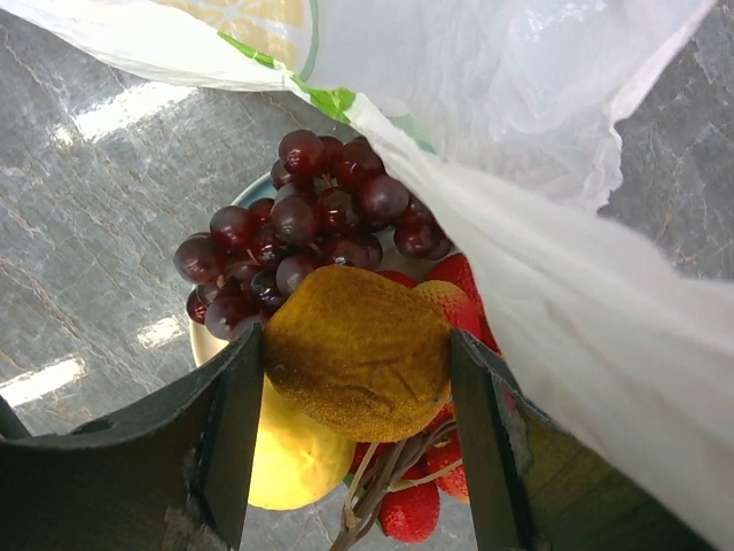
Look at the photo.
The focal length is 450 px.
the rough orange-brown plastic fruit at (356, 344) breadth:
6 centimetres
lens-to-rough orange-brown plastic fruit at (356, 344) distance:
14 centimetres
